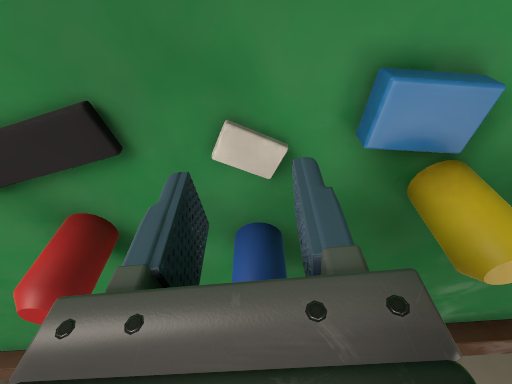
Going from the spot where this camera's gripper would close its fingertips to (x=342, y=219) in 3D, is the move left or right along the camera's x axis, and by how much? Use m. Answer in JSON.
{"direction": "right", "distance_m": 0.033}

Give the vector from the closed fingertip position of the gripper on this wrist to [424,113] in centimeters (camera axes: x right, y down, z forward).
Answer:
(8.8, -4.0, -0.3)

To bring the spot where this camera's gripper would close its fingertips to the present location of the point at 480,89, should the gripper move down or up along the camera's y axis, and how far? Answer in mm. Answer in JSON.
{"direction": "up", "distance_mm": 49}

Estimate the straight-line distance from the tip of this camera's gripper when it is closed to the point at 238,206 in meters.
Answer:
0.062

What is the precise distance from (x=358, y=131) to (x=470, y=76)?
0.180 feet

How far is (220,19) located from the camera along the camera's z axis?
0.115 m

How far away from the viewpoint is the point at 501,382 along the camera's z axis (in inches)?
58.84

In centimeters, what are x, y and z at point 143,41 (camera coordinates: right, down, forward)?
(-5.2, -7.0, 12.0)

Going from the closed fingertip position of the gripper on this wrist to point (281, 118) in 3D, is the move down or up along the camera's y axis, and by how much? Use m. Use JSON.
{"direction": "up", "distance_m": 0.043}

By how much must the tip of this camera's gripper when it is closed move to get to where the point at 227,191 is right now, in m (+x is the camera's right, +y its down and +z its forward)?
(-0.015, -0.002, 0.051)

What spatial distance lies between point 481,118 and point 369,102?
5.5cm

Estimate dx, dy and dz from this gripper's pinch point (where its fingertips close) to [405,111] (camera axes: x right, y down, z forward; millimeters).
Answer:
(78, -41, -4)

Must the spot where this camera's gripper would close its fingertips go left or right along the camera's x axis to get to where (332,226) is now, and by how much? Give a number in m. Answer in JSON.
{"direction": "right", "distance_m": 0.029}

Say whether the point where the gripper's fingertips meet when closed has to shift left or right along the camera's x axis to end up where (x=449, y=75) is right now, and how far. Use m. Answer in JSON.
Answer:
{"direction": "right", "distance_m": 0.097}

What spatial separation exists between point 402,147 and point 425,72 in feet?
0.121

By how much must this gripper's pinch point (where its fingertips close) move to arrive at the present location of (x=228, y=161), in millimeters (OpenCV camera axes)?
(-12, -20, 25)

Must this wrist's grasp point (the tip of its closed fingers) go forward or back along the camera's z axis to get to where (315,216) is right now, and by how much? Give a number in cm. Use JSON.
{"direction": "back", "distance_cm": 4.3}

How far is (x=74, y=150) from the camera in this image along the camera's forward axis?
149 millimetres

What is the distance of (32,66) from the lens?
0.417ft

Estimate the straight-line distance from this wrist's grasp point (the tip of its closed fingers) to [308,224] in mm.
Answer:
51
